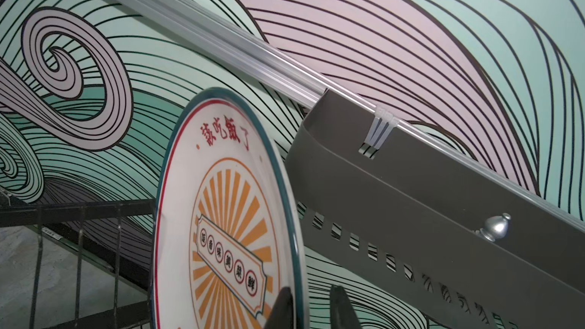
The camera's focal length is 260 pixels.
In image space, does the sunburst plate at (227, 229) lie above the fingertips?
Yes.
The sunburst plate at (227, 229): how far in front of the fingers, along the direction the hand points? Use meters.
~0.066 m.
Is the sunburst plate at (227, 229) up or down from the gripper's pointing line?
Down.
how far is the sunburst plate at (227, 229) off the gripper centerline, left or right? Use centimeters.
Left: 5.3 cm.
